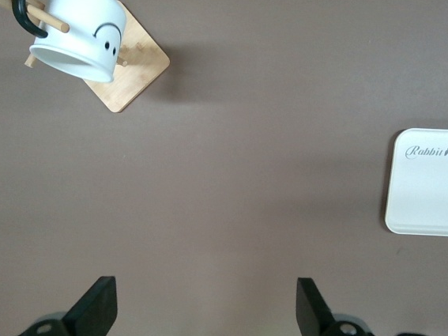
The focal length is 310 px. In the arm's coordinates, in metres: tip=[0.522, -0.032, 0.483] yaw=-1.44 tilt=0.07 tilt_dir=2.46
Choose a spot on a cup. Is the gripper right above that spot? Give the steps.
Cup: at (84, 52)
Where the gripper would land: (232, 176)
Offset right in the picture ≈ -0.153 m
Offset up in the picture ≈ 0.178 m
Picture right, in the arm's axes = (cos(yaw), sin(yaw)) = (cos(-1.44), sin(-1.44)) = (0.130, -0.991)
Picture up, in the arm's axes = (-sin(yaw), cos(yaw)) = (0.991, 0.130)
Move = offset right * picture right + offset up * picture up = -0.153 * (0.130, -0.991) + 0.178 * (0.991, 0.130) = (0.157, 0.175) m
Target = tip + move = (0.522, -0.032) + (0.157, 0.175) = (0.679, 0.143) m
Distance to move = sqrt(0.157^2 + 0.175^2) = 0.235 m
Lined up (within 0.02 m)? 0.235 >= 0.02, so no
